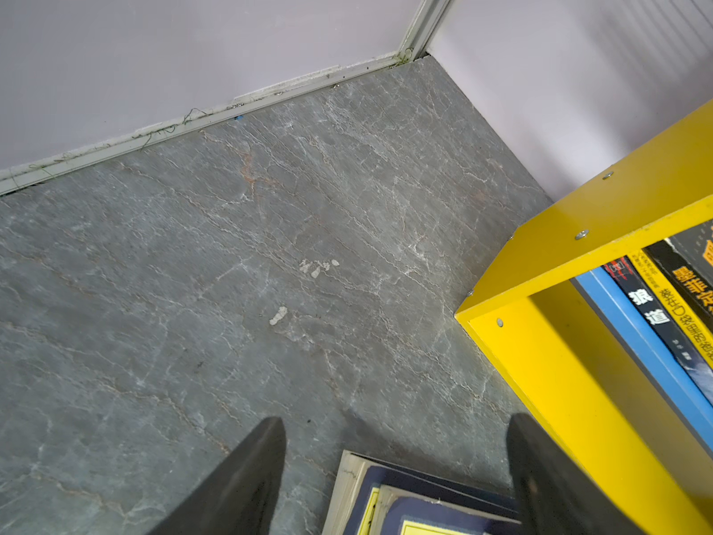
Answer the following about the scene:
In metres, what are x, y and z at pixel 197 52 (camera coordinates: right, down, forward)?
(-0.144, -0.185, 0.293)

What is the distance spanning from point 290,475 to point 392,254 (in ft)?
0.65

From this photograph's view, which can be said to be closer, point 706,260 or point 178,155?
point 706,260

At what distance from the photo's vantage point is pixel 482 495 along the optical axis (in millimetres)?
245

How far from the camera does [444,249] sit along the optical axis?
1.153 ft

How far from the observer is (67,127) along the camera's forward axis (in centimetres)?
25.8

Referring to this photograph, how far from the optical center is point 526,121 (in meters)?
0.49

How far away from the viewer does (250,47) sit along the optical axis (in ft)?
1.07

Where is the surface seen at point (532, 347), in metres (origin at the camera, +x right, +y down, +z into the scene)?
(0.206, 0.088, 0.331)

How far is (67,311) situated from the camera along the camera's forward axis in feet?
0.69

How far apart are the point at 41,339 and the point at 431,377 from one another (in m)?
0.28

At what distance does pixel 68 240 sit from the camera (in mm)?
224

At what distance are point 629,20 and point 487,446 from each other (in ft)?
1.74

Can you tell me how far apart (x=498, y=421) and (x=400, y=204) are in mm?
241

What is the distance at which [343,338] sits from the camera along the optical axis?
10.50 inches

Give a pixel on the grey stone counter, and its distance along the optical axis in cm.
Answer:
[189, 277], 24.2 cm

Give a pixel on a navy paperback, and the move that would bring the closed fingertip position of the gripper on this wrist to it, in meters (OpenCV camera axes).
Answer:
[420,482], offset (0.037, 0.097, 0.123)

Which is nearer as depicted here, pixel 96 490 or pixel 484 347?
pixel 96 490

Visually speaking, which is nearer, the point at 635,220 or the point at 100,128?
the point at 635,220
